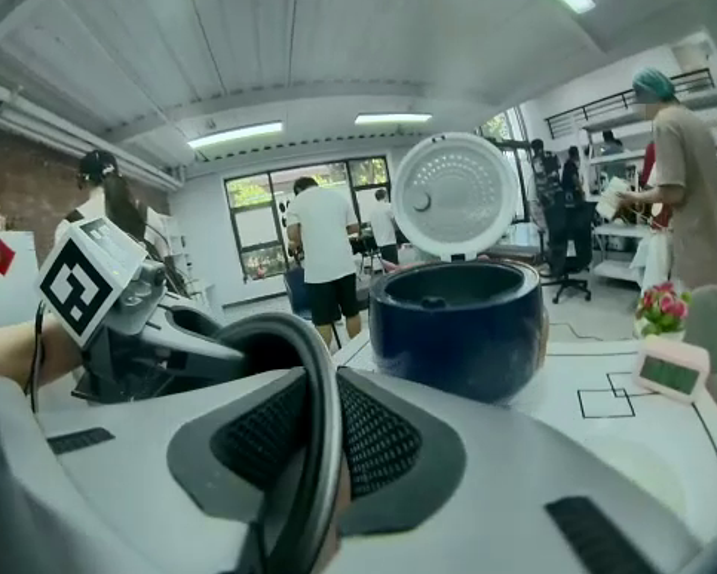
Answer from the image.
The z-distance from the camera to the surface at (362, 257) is 406 cm.
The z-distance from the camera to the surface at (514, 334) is 26 cm.
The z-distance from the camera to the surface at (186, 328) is 19 cm.
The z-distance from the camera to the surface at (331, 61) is 163 cm.
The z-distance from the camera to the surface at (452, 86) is 248 cm.
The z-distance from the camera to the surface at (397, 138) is 424 cm.
